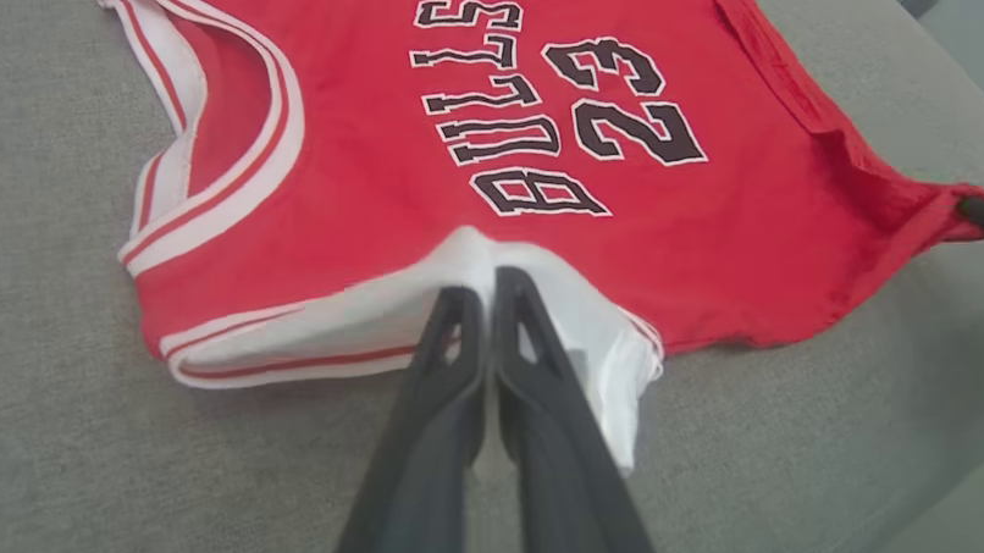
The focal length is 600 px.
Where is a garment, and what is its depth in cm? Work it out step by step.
Location: (470, 97)
Edge pixels: (170, 118), (960, 239)
Size in pixels = sqrt((960 - 170)^2 + (239 - 118)^2) = 799 px
Real size: about 40.8 cm
Distance from the camera = focal length * real size / size in pixels = 600 * 40.8 / 799 = 30.6 cm
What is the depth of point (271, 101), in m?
0.26
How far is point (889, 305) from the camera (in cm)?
34.6
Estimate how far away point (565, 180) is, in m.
0.30
